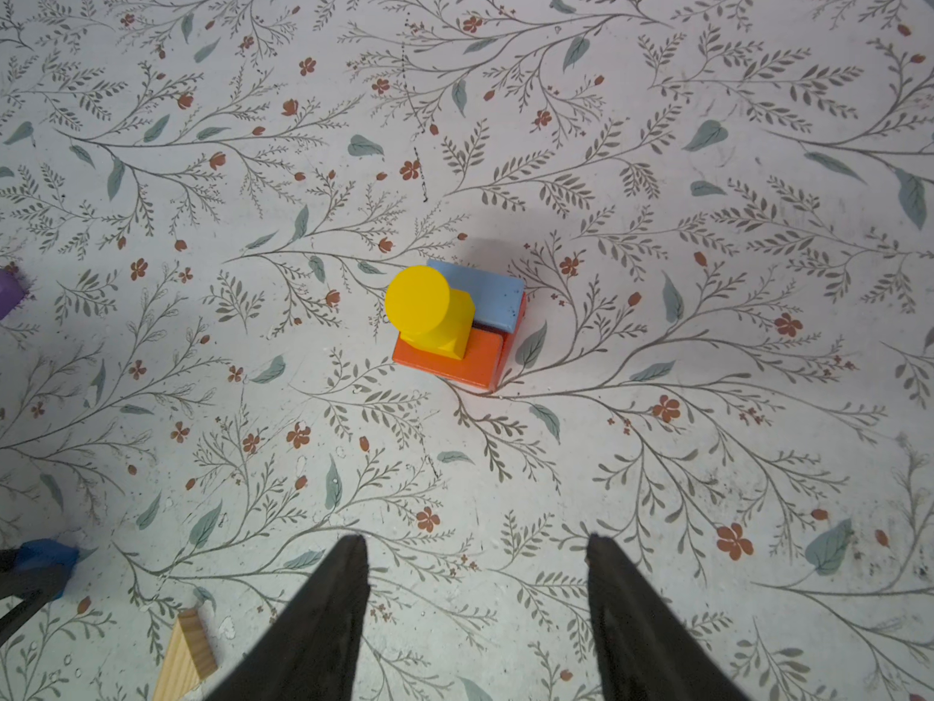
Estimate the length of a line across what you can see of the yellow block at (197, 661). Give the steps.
True size ≈ 3.0 cm
Opposite edges: (166, 653), (215, 667)
Apparent size = √((215 - 166)² + (667 - 653)²) = 51 px
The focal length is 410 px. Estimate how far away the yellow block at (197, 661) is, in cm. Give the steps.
Distance = focal length · true size / apparent size = 410 · 3.0 / 51 = 24.1 cm
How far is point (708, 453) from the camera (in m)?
0.243
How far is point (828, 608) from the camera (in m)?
0.219
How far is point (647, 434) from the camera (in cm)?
25.0
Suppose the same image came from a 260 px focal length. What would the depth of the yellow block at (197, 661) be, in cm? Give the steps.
Distance = focal length · true size / apparent size = 260 · 3.0 / 51 = 15.3 cm
